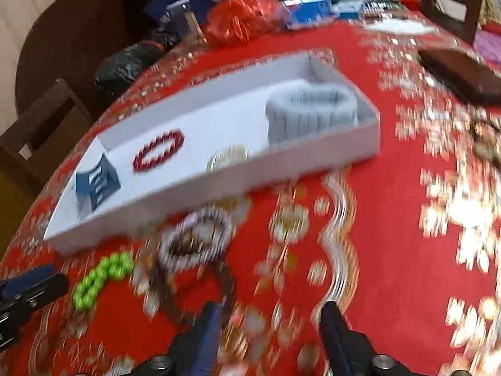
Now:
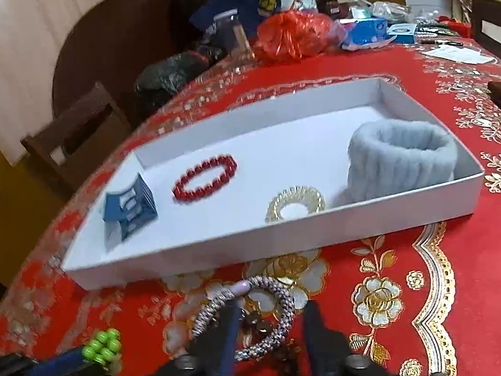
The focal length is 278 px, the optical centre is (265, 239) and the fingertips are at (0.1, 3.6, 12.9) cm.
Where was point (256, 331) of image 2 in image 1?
[198, 255]
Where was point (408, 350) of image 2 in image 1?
[314, 257]
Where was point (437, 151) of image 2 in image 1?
[337, 106]
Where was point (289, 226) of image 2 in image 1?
[219, 174]
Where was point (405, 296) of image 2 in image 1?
[312, 217]
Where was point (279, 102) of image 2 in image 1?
[223, 81]
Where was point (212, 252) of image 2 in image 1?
[163, 204]
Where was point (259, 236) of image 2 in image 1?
[197, 185]
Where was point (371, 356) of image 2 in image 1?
[285, 264]
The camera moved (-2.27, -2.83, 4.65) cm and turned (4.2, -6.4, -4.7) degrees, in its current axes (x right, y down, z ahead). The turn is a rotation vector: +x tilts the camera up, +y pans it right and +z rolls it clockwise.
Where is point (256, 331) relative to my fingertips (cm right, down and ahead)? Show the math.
In image 1: (198, 255)
Lens distortion: small
Corrected for the turn = (198, 255) rotated by (-4.2, 6.4, 4.7) degrees = (228, 271)
Shift in y = 271 - 331 = -60 px
Pixels from centre = 271 - 239 = 32 px
Depth = (focal length * move down - pixels from centre * move ahead) / shift = (278 * (-2.83) - 32 * 4.65) / (-60) = (-786.74 - 148.8) / (-60) = -935.54 / (-60) = 15.6 cm
Right of the camera: about -0.5 cm
Down from the camera: about 5.4 cm
From the fingertips = (right, down, depth) - fingertips = (-0.5, 5.4, 15.6) - (0.1, 3.6, 12.9) = (-0.6, 1.8, 2.7) cm
Between the fingers? no
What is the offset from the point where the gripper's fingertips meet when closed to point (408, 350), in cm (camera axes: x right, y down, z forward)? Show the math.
In image 1: (314, 257)
Lens distortion: too large to triangulate
Depth by eye: about 11.5 cm
Right of the camera: about 7.0 cm
Down from the camera: about 5.4 cm
From the fingertips = (right, down, depth) - fingertips = (7.0, 5.4, 11.5) - (0.1, 3.6, 12.9) = (6.9, 1.8, -1.4) cm
Between the fingers? no
